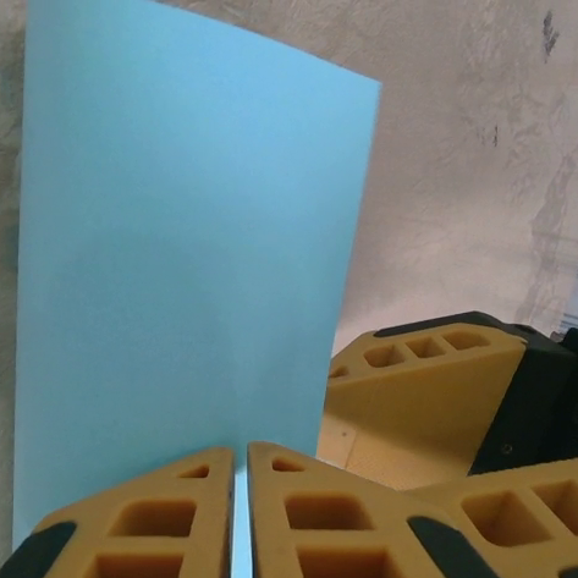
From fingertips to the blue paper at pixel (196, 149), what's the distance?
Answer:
I estimate 6 centimetres.
